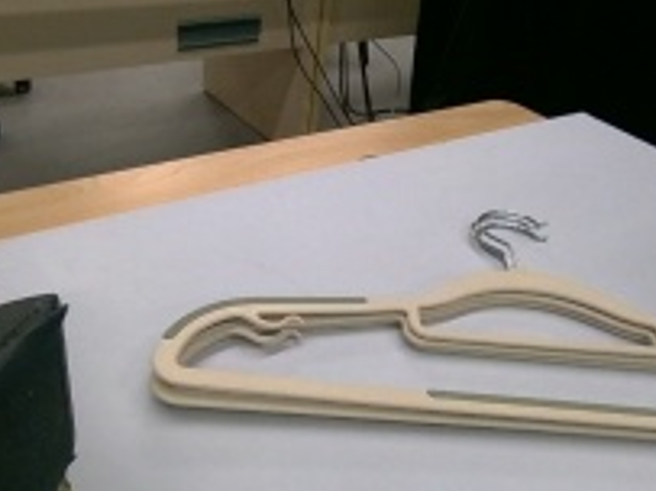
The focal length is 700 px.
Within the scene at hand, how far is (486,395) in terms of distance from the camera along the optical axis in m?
0.359

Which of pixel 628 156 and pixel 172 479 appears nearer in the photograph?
pixel 172 479

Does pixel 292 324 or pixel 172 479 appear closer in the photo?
pixel 172 479

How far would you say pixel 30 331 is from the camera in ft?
0.269

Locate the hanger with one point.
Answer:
(395,360)

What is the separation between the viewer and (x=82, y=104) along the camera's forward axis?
6.945ft

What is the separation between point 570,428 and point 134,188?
364mm

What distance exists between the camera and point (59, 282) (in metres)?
0.408

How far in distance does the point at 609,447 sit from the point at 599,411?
1.8cm

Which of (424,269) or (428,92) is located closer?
(424,269)

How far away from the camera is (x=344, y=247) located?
47.6cm

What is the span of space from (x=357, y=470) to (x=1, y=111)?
2.009 metres

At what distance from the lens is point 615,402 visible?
0.374 metres

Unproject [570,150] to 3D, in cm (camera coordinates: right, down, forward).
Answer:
(22.1, -8.6, 65.2)

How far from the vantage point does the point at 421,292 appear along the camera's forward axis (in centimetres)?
43.8

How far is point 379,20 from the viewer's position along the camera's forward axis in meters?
1.862

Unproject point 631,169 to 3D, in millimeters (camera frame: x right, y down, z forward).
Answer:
(267, -66, 629)

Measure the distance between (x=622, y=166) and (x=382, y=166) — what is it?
22.2cm
